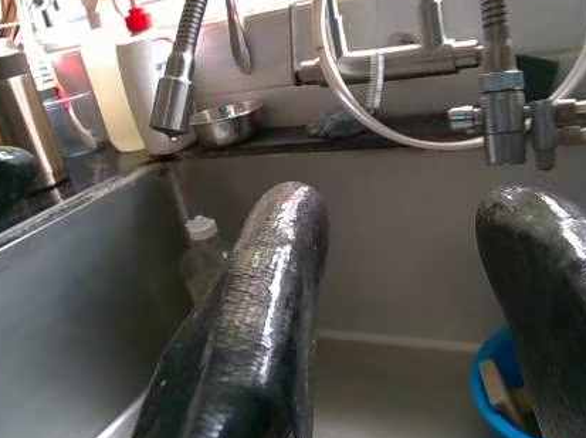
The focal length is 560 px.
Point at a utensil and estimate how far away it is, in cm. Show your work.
Pixel: (223, 125)
Endpoints: (196, 134), (257, 116)
Apparent span = √((257 - 196)² + (134 - 116)²) = 64 px
Actual span ≈ 7.2 cm
Depth = focal length × actual span / apparent span = 560 × 7.2 / 64 = 63.0 cm
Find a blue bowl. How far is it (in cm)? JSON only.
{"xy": [498, 350], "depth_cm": 49.2}
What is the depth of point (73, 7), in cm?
71.6
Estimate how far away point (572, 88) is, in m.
0.448
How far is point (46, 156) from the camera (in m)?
0.597
